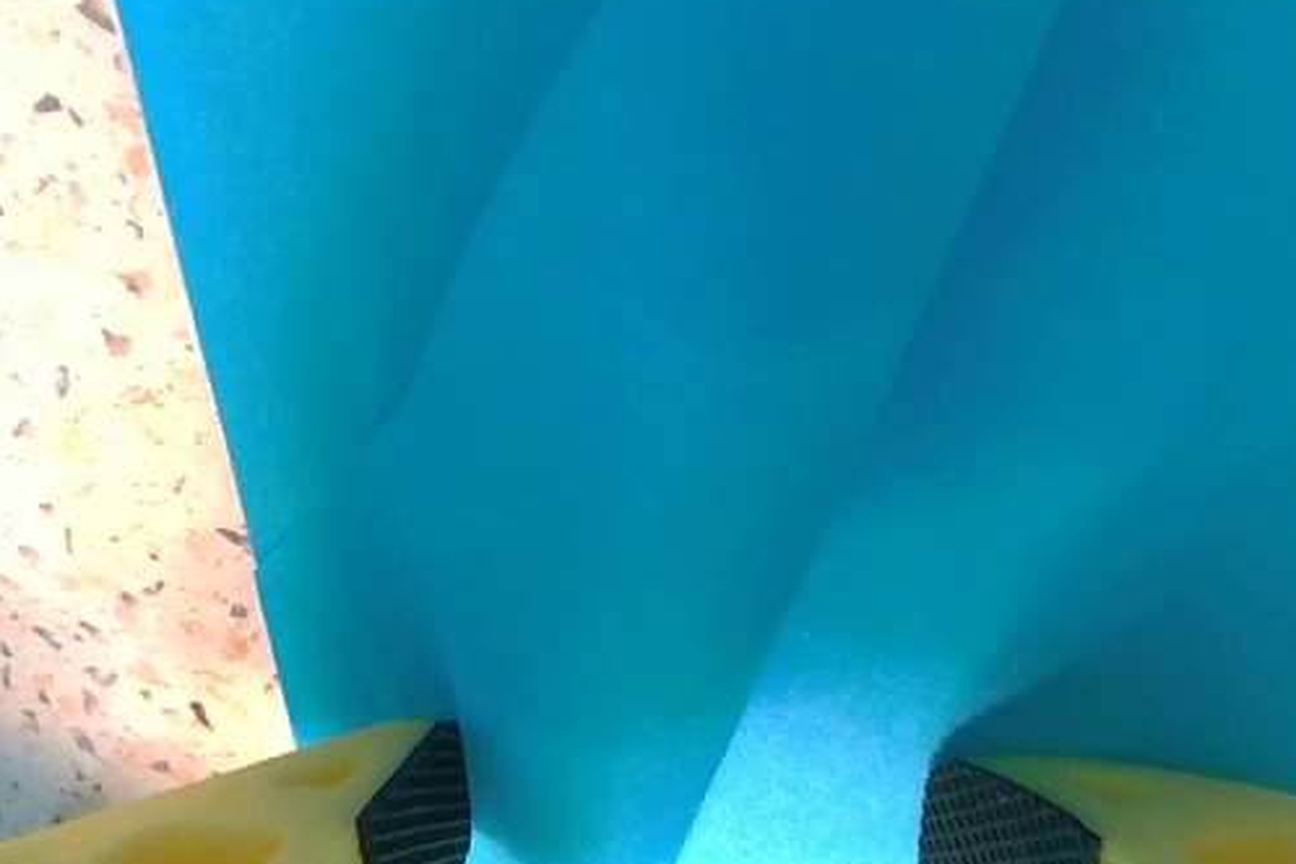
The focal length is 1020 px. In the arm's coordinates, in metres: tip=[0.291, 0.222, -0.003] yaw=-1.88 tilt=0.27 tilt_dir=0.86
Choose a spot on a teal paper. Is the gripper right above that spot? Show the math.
Teal paper: at (737, 420)
Where the gripper would land: (724, 771)
Offset right in the picture ≈ 0.002 m
Offset up in the picture ≈ 0.035 m
Picture right, in the arm's axes = (cos(yaw), sin(yaw)) = (cos(-1.88), sin(-1.88)) = (-0.304, -0.953)
Picture up, in the arm's axes = (-sin(yaw), cos(yaw)) = (0.953, -0.304)
Move = offset right × picture right + offset up × picture up = 0.002 × (-0.304, -0.953) + 0.035 × (0.953, -0.304) = (0.033, -0.013) m
Goal = tip + move = (0.291, 0.222) + (0.033, -0.013) = (0.324, 0.209) m
Distance to move = √(0.033² + (-0.013)²) = 0.035 m
Lined up (within 0.02 m)? 0.035 ≥ 0.02, so no
